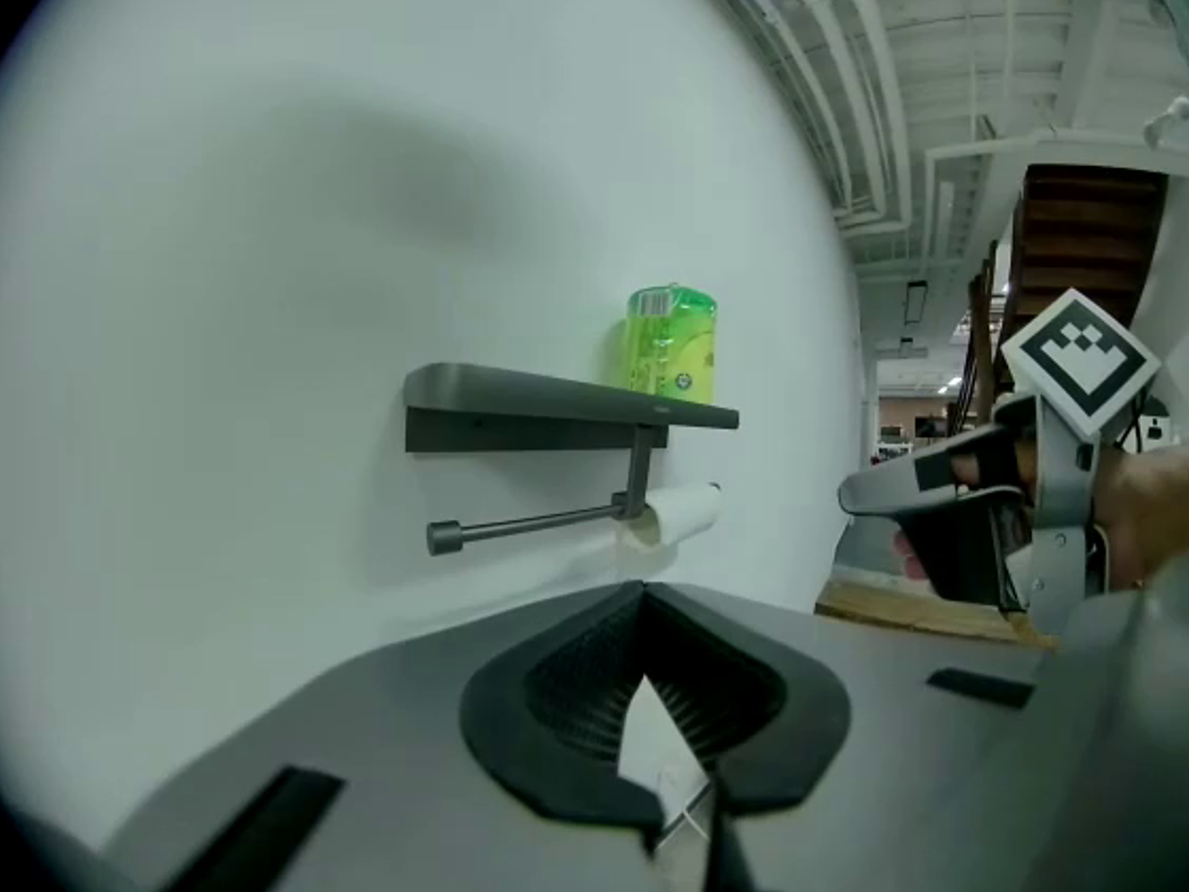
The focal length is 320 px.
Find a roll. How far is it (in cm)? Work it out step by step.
Pixel: (674, 515)
Endpoints: (663, 490), (678, 543)
Span in the image = sqrt((678 - 663)^2 + (543 - 490)^2) = 55 px
Real span: about 4.4 cm
Depth = focal length * real span / span in the image = 320 * 4.4 / 55 = 25.6 cm
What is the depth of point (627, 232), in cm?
31.6
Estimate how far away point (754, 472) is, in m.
0.604
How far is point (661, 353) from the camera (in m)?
0.262
